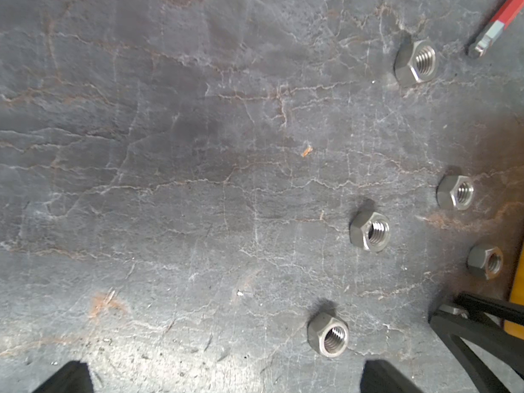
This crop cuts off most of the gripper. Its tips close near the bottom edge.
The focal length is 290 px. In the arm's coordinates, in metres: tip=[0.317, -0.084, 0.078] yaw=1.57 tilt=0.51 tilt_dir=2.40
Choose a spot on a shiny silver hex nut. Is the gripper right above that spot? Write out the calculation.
Shiny silver hex nut: pixel (369, 231)
Going straight down, the gripper lands at: (177, 304)
Error right in the picture ~ 0.132 m
Error up in the picture ~ 0.032 m
Picture right, in the arm's axes = (cos(yaw), sin(yaw)) = (cos(1.57), sin(1.57)) = (0.001, 1.000)
Picture up, in the arm's axes = (-sin(yaw), cos(yaw)) = (-1.000, 0.001)
Move = error right * picture right + error up * picture up = 0.132 * (0.001, 1.000) + 0.032 * (-1.000, 0.001) = (-0.032, 0.132) m
Goal = tip + move = (0.317, -0.084) + (-0.032, 0.132) = (0.285, 0.048) m
Length of the move = sqrt((-0.032)**2 + 0.132**2) = 0.136 m
Lined up (within 0.02 m)? 0.136 >= 0.02, so no
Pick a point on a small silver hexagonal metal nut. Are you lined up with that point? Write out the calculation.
Small silver hexagonal metal nut: pixel (485, 258)
Going straight down, the gripper lands at: (177, 304)
Error right in the picture ~ 0.244 m
Error up in the picture ~ 0.007 m
Picture right, in the arm's axes = (cos(yaw), sin(yaw)) = (cos(1.57), sin(1.57)) = (0.001, 1.000)
Picture up, in the arm's axes = (-sin(yaw), cos(yaw)) = (-1.000, 0.001)
Move = error right * picture right + error up * picture up = 0.244 * (0.001, 1.000) + 0.007 * (-1.000, 0.001) = (-0.007, 0.244) m
Goal = tip + move = (0.317, -0.084) + (-0.007, 0.244) = (0.310, 0.160) m
Length of the move = sqrt((-0.007)**2 + 0.244**2) = 0.244 m
Lined up (within 0.02 m)? 0.244 >= 0.02, so no
